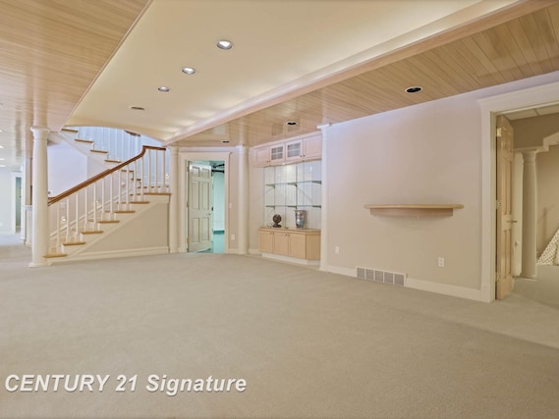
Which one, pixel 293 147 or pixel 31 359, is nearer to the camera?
pixel 31 359

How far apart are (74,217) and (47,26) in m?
6.85

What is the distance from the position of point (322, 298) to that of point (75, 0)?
337 cm

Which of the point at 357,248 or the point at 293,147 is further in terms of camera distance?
the point at 293,147

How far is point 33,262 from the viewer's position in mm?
5737

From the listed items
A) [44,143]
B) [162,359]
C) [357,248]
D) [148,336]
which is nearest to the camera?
[162,359]

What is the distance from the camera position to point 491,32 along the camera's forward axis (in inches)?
96.4

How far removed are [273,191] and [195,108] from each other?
2.46m

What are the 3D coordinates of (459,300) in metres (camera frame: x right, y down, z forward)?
(2.04, 1.03, 3.62)

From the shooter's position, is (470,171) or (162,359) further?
(470,171)

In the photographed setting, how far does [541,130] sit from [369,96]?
8.92 ft

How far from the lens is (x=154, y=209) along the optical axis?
726cm

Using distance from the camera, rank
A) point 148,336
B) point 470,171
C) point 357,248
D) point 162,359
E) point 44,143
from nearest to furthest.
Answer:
point 162,359 < point 148,336 < point 470,171 < point 357,248 < point 44,143

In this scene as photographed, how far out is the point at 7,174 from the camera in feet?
40.1

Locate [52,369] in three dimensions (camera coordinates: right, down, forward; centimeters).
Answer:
(-143, 101, 211)

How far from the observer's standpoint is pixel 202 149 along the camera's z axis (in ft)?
24.7

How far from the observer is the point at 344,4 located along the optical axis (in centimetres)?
266

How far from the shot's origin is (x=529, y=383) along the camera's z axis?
1.89m

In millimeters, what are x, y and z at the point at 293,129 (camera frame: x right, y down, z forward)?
(245, -1396, 5635)

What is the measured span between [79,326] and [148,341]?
0.81m

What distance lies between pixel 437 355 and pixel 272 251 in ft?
15.0

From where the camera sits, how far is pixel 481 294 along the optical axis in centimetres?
361

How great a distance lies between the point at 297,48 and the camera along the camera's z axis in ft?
11.2
